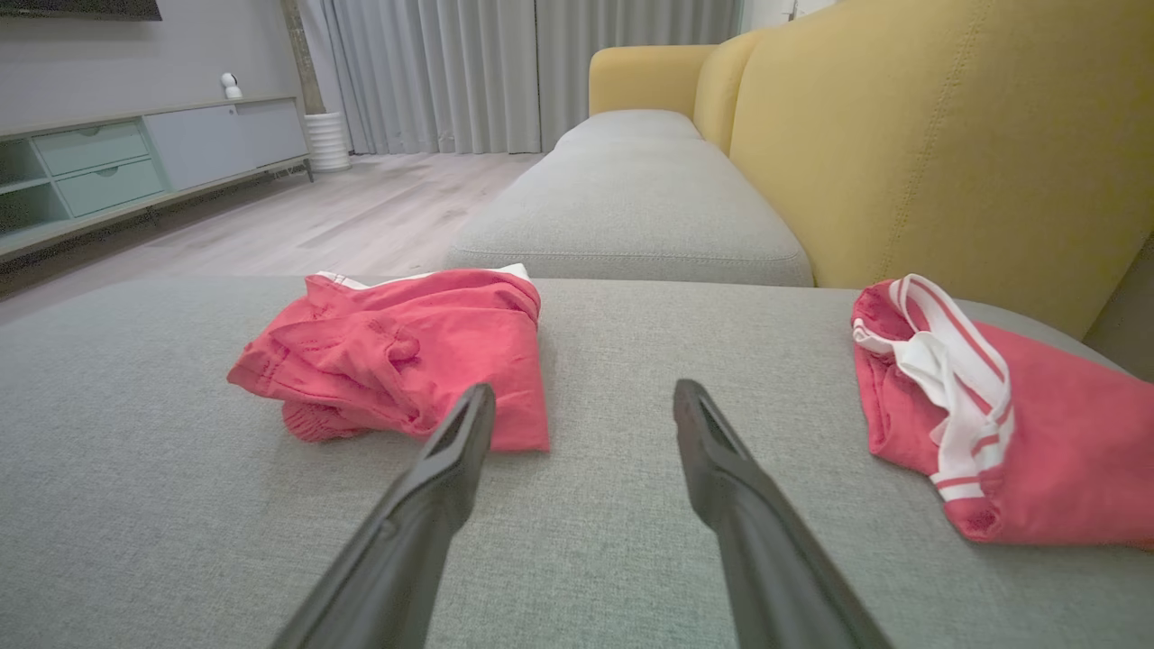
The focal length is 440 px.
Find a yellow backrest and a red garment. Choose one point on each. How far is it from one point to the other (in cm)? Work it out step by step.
Yellow backrest: pixel (943, 145), depth ~ 45.2 cm
Red garment: pixel (370, 354), depth ~ 21.9 cm
Offset in the image plane ~ 53.7 cm
Depth offset = 45.2 - 21.9 = 23.3 cm
Straight-line distance = sqrt(offset in the image plane**2 + depth offset**2) = sqrt(53.7**2 + 23.3**2) = 58.5 cm
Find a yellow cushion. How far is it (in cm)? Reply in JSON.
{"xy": [710, 118], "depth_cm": 170.4}
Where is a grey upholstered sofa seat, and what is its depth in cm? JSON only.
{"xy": [635, 205], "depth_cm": 72.0}
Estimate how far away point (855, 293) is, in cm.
41.8
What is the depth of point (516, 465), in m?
0.226
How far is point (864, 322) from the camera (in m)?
0.306
